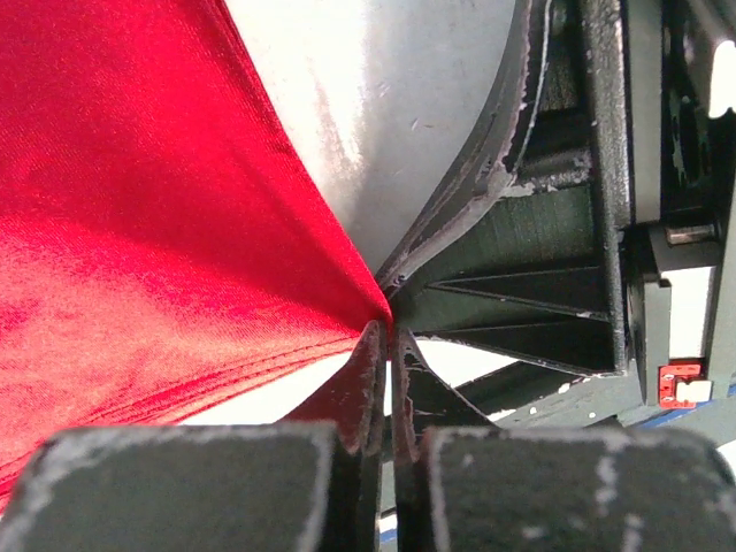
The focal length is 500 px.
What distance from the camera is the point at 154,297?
14.5cm

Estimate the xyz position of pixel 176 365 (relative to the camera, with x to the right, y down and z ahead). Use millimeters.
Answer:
(-61, 29, 162)

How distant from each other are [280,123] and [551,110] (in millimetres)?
69

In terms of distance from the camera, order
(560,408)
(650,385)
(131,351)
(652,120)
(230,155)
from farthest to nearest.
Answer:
1. (560,408)
2. (131,351)
3. (230,155)
4. (650,385)
5. (652,120)

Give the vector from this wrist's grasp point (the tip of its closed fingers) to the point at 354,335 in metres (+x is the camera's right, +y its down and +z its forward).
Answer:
(-0.011, 0.001, 0.011)

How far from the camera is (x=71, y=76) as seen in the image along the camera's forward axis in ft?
0.370

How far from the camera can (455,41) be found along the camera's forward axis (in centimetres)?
12.7

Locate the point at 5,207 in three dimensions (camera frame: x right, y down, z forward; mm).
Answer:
(-89, -17, 125)

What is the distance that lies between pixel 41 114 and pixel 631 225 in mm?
128

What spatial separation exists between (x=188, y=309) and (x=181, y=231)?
2.6 cm

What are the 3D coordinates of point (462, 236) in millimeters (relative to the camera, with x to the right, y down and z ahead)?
(23, -10, 119)

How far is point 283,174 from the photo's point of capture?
13.1cm

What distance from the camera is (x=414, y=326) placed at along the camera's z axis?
0.152 meters

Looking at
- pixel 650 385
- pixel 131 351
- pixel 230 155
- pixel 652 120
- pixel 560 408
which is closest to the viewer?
pixel 652 120

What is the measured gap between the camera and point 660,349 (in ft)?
0.317

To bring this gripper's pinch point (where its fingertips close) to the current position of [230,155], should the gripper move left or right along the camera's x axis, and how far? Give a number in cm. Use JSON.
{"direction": "left", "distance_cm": 4.2}

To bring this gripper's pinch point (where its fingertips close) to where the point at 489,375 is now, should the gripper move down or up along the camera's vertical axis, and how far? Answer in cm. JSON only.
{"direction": "down", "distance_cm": 2.5}

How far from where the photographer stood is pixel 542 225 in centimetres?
11.1

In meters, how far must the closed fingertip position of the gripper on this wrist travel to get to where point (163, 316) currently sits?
0.068

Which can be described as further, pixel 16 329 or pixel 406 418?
pixel 16 329

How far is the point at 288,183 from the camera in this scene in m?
0.132

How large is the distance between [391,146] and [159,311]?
0.272 feet

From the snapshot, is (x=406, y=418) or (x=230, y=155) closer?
(x=406, y=418)

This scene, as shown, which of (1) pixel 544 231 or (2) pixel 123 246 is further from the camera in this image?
(2) pixel 123 246

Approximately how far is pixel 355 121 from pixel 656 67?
8.1 cm

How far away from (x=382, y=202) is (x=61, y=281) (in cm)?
9.2

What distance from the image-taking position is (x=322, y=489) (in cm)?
3.4
